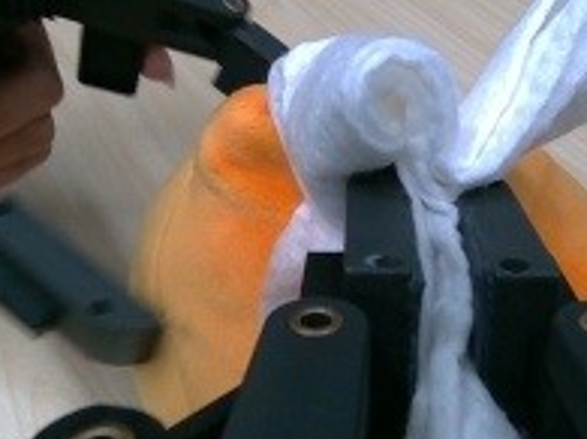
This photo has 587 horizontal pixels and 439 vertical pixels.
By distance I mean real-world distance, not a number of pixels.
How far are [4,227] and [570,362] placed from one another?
10.8 cm

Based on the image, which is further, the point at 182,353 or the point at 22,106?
the point at 22,106

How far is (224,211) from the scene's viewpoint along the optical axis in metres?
0.113

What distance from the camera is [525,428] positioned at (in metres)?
0.077

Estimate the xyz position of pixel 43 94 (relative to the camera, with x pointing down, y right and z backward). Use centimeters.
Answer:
(-3.7, -7.3, -19.7)

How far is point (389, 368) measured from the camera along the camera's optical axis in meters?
0.076

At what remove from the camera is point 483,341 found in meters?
0.078

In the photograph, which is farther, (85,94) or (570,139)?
(85,94)

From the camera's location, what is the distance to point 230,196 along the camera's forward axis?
0.113m

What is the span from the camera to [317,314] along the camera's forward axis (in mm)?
71

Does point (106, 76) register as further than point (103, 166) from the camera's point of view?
No

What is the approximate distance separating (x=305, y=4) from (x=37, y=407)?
0.244 m

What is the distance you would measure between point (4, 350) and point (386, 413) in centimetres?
19.2

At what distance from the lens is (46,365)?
0.230 meters

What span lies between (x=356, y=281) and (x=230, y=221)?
0.042 meters

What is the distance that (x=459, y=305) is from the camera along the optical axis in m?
0.083

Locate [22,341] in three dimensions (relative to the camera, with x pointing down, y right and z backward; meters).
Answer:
(0.041, -0.091, -0.236)

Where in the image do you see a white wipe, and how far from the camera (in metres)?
[428, 130], 0.094 metres
